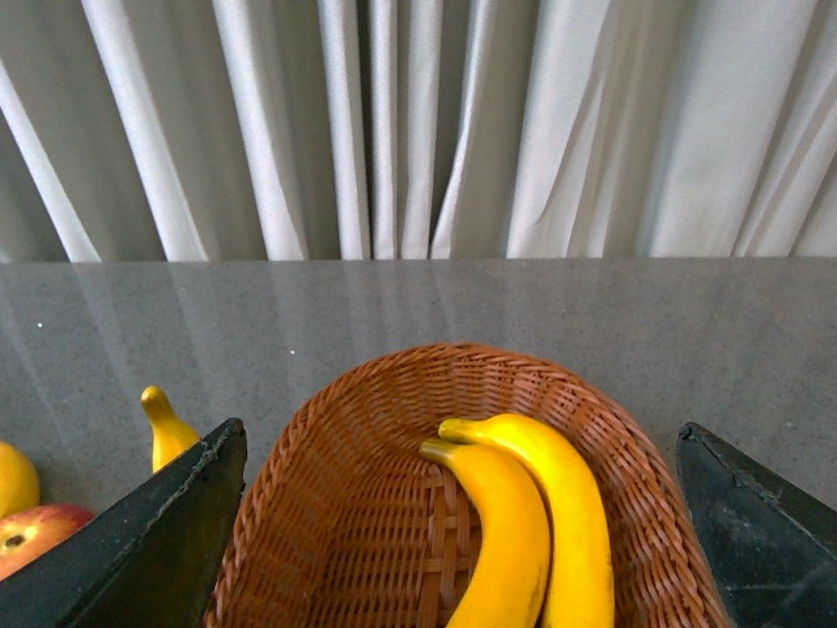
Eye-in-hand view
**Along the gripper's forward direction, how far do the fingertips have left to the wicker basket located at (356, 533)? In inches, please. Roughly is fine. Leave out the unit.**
6

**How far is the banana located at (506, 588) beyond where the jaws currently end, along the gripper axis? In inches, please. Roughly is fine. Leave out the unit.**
3

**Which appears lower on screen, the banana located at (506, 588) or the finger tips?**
The banana located at (506, 588).

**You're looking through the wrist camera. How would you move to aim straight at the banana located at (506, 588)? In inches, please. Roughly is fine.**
1 right; 7 down

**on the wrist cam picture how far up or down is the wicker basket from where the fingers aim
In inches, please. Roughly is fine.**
8 down

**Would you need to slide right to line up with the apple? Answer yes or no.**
No.

